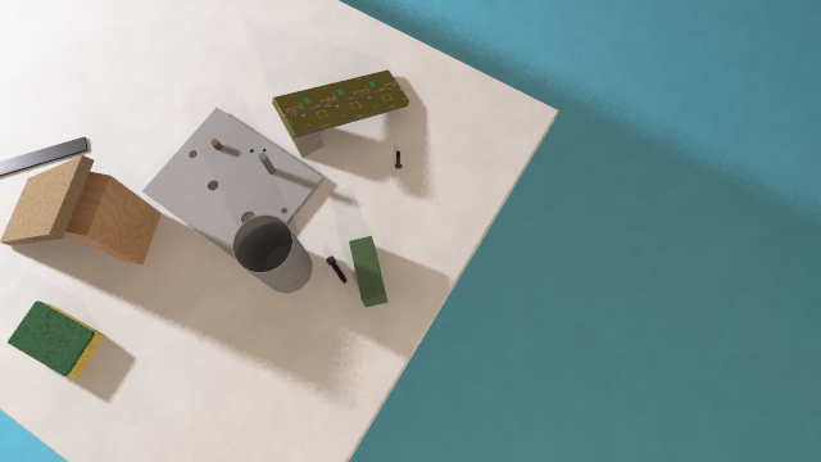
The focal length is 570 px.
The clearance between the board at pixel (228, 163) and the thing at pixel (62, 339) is 185mm.
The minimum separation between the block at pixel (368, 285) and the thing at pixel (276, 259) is 60mm.
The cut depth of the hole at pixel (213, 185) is 9mm.
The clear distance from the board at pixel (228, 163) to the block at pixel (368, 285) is 102mm.
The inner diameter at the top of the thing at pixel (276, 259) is 71mm.
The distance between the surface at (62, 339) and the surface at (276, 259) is 295mm.
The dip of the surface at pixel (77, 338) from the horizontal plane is 0°.
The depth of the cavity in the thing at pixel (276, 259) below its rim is 121mm.
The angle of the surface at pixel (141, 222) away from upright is 0°.
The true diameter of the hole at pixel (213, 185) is 16mm.
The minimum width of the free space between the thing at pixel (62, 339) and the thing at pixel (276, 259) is 229mm.
